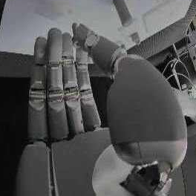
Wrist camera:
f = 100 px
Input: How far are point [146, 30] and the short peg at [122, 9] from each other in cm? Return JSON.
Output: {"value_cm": 19.5}
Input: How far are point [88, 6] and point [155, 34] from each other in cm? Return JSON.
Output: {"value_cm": 31.9}
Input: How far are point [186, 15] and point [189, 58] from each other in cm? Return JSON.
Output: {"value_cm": 107.3}
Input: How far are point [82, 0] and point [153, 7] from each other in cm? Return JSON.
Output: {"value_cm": 16.3}
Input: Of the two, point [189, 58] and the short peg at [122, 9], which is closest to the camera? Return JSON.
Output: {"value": "short peg at [122, 9]"}
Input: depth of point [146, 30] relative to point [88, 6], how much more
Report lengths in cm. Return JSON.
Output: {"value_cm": 12.8}
